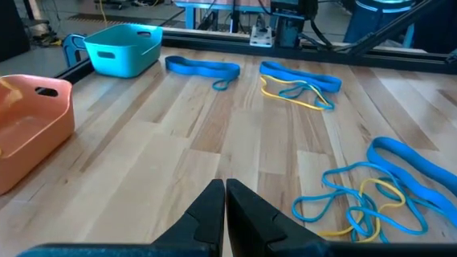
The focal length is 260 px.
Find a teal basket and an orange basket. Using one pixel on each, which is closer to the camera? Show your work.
Teal basket: pixel (120, 64), depth ~ 44.3 cm
Orange basket: pixel (1, 143), depth ~ 29.7 cm
Comparison: 29.7 < 44.3
Closer to the camera: orange basket
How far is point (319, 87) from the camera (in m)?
0.448
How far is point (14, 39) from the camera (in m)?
2.931
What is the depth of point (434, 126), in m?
0.365
